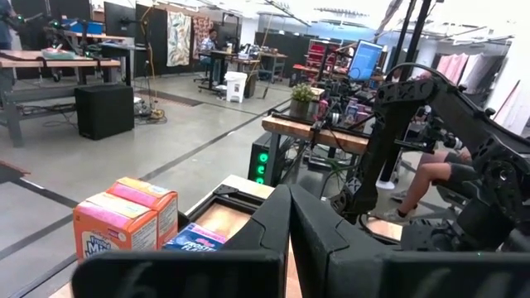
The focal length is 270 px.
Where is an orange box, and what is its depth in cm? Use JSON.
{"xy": [114, 223], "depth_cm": 26.3}
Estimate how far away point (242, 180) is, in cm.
93.3
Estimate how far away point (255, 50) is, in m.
5.30
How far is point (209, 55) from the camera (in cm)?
525.7
